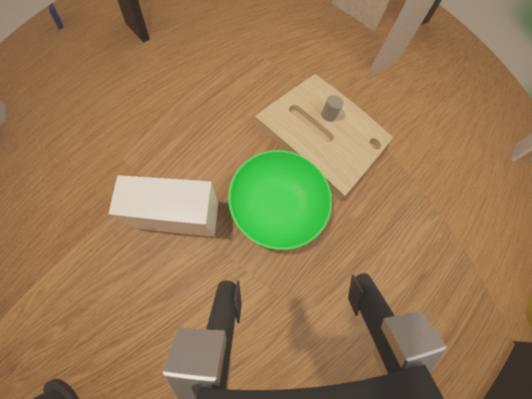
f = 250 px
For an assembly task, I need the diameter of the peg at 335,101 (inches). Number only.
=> 1.3
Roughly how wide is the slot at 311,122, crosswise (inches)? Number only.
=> 1.0
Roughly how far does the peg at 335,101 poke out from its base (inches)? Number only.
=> 1.7
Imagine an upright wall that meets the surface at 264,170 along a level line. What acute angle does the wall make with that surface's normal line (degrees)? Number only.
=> 44
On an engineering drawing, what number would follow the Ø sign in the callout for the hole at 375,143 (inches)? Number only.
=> 1.0
